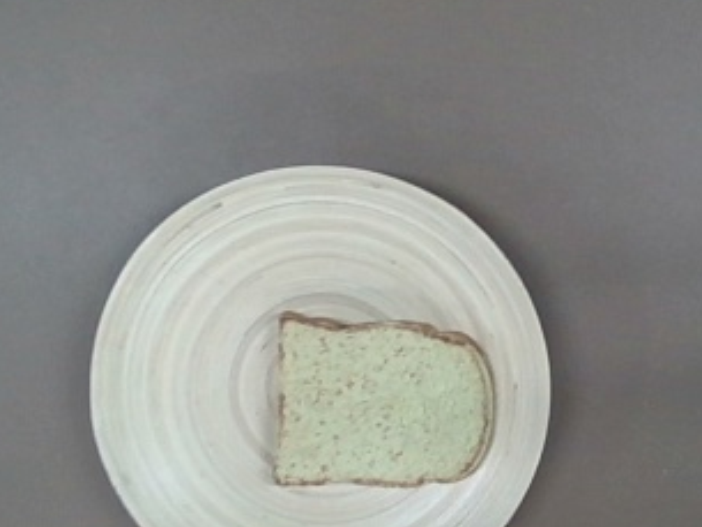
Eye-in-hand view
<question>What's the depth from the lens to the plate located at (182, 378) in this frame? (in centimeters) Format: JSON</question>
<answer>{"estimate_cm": 61.0}</answer>
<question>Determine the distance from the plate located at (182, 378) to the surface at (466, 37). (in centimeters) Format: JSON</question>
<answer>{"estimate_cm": 29.9}</answer>
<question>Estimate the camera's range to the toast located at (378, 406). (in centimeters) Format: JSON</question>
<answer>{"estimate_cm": 59.2}</answer>
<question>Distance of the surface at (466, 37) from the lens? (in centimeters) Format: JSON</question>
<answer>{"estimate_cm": 61.3}</answer>
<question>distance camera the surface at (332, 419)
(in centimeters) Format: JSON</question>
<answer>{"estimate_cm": 59.6}</answer>
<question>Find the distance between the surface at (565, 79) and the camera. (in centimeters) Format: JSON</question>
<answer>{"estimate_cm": 61.0}</answer>
